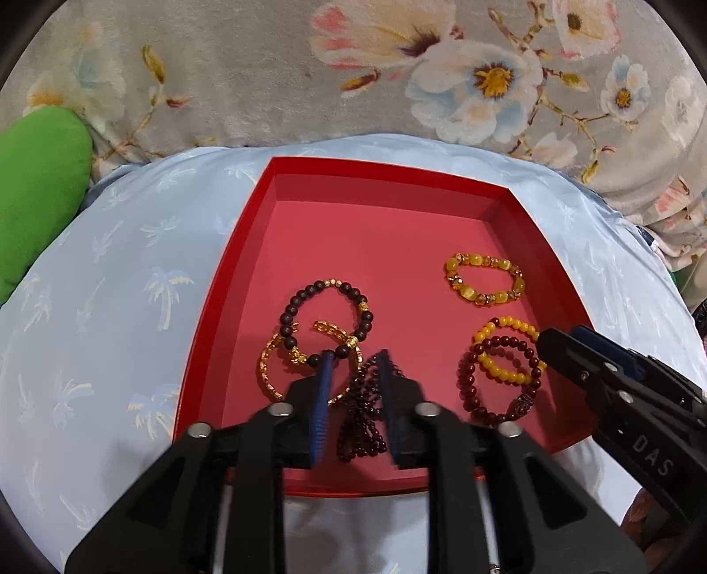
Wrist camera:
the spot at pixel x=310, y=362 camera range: 14.4 centimetres.
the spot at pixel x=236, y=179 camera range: 25.7 centimetres.
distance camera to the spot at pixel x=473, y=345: 17.3 centimetres.
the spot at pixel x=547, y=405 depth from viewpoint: 14.5 centimetres.
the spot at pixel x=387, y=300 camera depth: 19.1 centimetres.
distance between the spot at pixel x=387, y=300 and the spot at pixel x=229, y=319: 10.6 centimetres.
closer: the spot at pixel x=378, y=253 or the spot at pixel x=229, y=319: The spot at pixel x=229, y=319.
